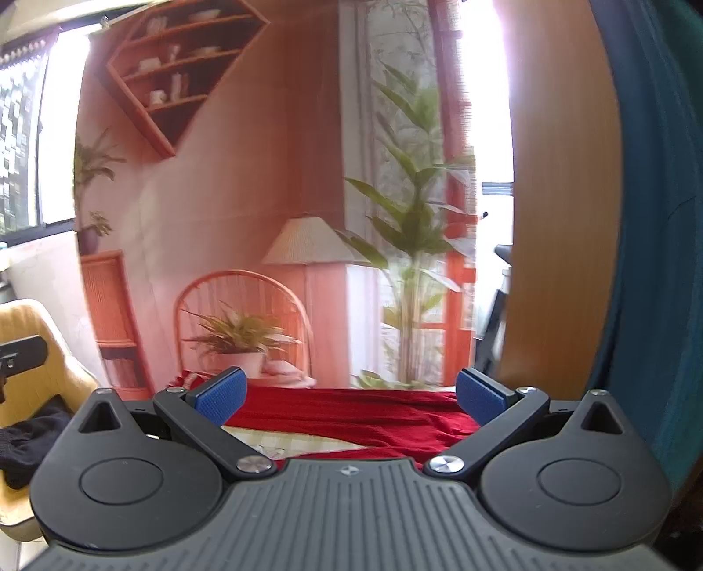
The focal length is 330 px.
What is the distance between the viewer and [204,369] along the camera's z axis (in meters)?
0.892

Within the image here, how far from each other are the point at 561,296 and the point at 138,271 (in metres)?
1.078

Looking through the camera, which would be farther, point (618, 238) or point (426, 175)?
point (426, 175)

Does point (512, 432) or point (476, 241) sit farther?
point (476, 241)

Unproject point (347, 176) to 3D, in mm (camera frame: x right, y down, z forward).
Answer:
(-12, -303, 792)

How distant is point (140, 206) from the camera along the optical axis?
75.1 cm

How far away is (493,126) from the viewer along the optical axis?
0.793 metres

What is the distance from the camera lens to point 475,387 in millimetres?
113

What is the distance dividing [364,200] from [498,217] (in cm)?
78.8

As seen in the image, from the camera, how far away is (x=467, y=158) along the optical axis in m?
0.807

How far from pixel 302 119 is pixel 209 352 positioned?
27.17 inches

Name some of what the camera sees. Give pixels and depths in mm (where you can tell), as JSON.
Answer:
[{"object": "blue curtain", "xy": [659, 220]}, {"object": "pale checked tablecloth", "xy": [281, 442], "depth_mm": 613}, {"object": "wooden panel", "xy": [563, 198], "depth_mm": 550}]

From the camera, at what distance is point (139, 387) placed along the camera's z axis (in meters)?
0.883

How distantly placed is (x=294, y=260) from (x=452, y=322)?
1.573 ft

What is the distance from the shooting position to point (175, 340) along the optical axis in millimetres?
861

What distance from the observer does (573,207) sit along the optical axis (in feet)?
1.746

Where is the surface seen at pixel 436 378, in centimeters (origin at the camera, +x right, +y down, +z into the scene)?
(25.7, 25.2, 96.3)
